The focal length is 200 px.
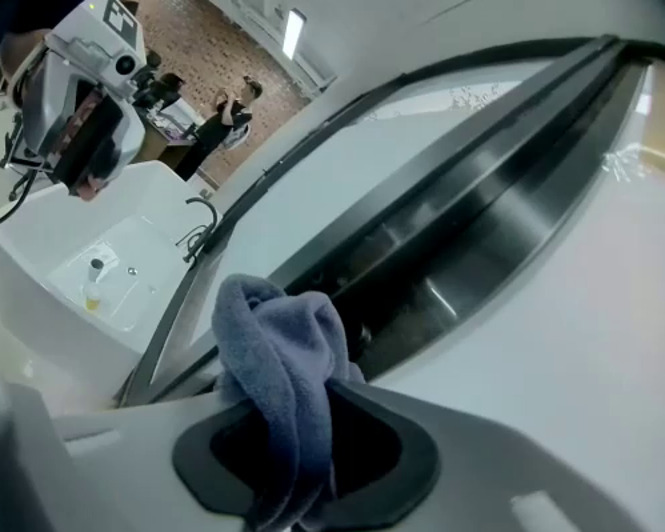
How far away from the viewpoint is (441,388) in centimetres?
13.3

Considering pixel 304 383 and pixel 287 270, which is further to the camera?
pixel 287 270

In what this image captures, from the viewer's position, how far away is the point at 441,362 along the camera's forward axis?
0.479 feet

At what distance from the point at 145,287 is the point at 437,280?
1481mm

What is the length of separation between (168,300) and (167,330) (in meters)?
0.42

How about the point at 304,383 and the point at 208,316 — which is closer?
the point at 304,383

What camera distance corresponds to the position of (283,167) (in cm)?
160.2

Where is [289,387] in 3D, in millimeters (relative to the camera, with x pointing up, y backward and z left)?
(-52, -76, 18)

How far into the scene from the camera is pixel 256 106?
9.366ft

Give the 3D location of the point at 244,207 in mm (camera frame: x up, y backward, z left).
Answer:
(523, -1628, 755)

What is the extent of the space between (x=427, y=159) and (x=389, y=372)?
0.828 ft

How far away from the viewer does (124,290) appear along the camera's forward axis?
81.4 cm

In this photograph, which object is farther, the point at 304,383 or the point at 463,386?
the point at 463,386

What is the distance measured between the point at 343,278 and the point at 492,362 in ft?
0.50

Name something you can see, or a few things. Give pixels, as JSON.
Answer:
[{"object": "bunched cloth", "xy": [283, 346]}]

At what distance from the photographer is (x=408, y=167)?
0.25 metres

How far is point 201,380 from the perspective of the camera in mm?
244

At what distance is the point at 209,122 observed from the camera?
1.73 m
